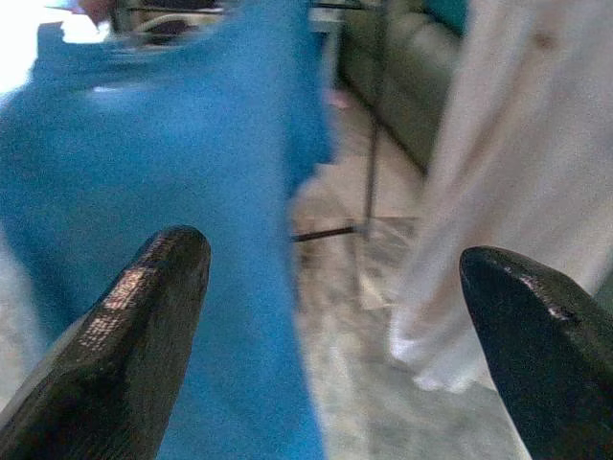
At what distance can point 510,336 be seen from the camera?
79mm

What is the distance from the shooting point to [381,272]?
968 mm

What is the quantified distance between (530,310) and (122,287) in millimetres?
75

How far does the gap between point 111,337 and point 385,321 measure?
87.8cm

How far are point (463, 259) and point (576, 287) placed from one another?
0.097 ft

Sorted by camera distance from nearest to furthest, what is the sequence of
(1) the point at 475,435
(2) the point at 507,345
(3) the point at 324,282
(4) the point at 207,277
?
(2) the point at 507,345 < (4) the point at 207,277 < (1) the point at 475,435 < (3) the point at 324,282

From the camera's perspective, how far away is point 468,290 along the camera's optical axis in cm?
9.5

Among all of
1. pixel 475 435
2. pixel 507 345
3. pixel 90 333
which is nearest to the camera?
pixel 90 333

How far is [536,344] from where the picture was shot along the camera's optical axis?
70 mm

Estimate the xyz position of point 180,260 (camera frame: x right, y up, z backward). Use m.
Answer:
(-0.027, -0.006, -0.080)

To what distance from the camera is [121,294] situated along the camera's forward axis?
0.066 metres

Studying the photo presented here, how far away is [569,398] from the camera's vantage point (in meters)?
0.063

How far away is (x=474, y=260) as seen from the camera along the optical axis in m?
0.092

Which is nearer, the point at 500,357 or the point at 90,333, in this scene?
the point at 90,333

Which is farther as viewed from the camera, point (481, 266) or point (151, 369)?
point (481, 266)

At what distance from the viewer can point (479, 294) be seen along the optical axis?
90 millimetres

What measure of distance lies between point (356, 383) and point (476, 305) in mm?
769

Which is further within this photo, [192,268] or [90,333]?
[192,268]

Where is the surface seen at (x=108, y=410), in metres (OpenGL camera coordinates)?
(-0.029, -0.026, -0.055)

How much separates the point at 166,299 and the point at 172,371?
0.017 meters

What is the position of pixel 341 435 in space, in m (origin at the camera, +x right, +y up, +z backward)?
(0.059, -0.389, -0.732)

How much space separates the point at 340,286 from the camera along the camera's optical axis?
3.047 feet

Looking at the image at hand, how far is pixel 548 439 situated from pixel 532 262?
33 millimetres
